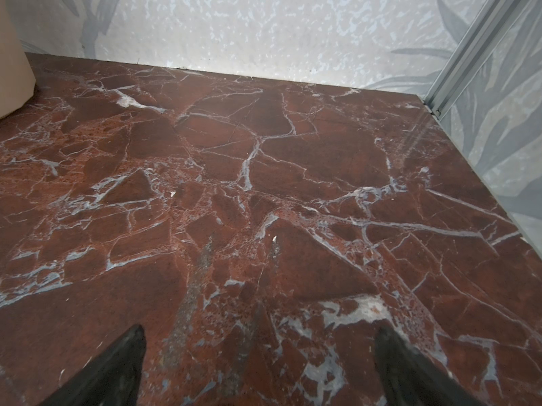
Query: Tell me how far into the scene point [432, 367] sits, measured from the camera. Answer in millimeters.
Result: 73 millimeters
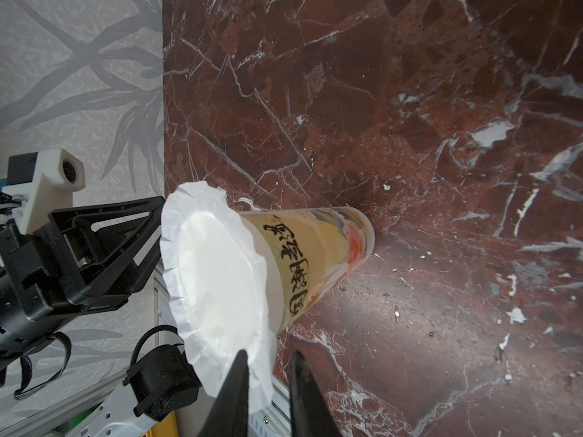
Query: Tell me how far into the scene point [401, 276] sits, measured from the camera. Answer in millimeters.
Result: 242 millimeters
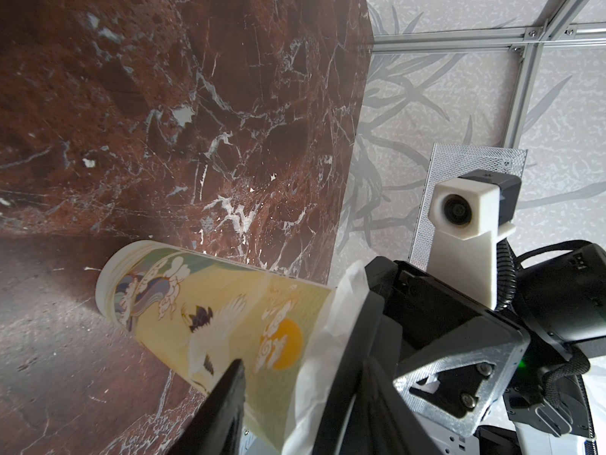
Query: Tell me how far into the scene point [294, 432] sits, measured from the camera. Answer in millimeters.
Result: 92 millimeters
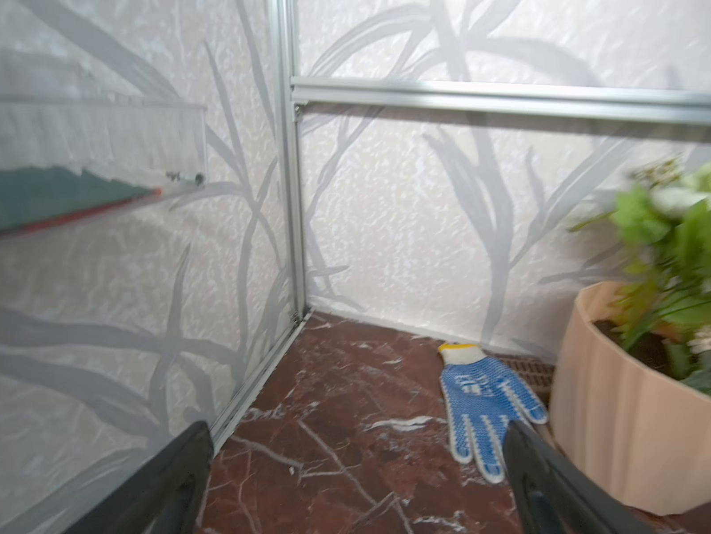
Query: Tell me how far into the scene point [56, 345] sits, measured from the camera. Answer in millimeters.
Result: 249 millimeters
